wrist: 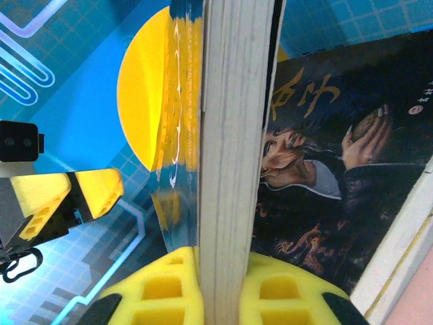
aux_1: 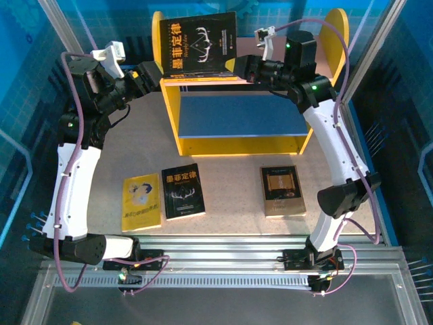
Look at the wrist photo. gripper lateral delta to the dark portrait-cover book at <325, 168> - right by 2 inches
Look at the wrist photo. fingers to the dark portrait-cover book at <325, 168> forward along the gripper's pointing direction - 2 inches
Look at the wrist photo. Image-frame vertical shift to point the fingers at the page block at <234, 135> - up
